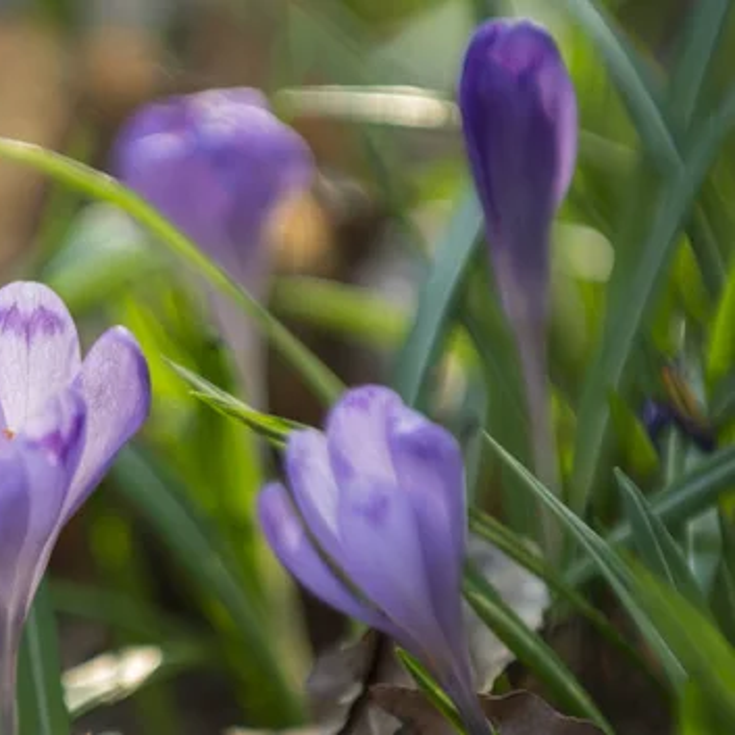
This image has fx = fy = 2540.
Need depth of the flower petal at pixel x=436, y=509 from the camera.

32.6 centimeters

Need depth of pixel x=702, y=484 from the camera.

36.4 centimeters

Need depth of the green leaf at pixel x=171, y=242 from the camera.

40.7 centimeters

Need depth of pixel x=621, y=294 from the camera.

41.0 centimeters

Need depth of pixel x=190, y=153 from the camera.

45.9 centimeters

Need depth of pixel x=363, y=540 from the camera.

32.8 centimeters

